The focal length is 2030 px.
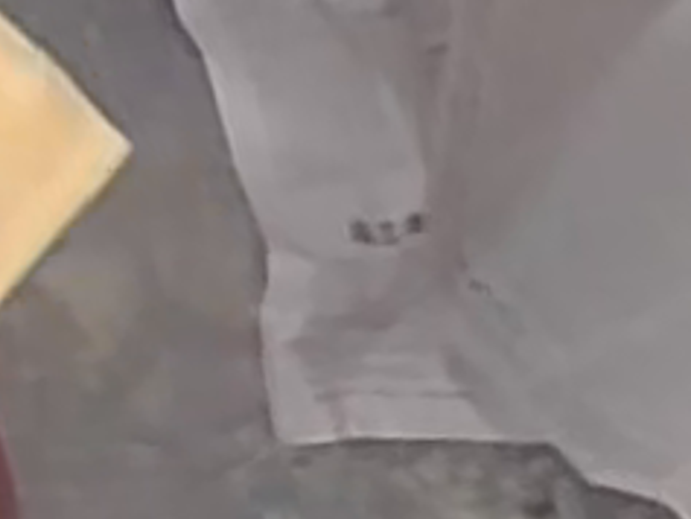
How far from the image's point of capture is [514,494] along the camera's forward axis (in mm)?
952

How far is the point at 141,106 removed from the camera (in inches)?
39.73

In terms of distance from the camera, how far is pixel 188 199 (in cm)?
99.3

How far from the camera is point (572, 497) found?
3.126ft

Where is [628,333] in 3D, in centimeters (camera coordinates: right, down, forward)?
(9.3, 2.5, 67.1)

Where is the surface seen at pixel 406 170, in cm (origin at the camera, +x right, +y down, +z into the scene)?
(3.0, -4.3, 99.7)

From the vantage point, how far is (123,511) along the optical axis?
933mm

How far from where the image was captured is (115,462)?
0.944 meters

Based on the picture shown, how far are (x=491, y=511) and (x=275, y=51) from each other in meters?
0.249

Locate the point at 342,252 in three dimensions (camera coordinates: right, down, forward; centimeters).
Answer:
(-0.1, -0.3, 98.6)

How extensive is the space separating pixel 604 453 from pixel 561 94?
0.160 meters

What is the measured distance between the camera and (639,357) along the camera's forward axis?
680mm

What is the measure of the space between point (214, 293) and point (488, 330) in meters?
0.264

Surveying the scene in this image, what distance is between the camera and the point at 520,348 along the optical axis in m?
0.726

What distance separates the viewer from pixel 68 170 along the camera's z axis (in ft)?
1.687
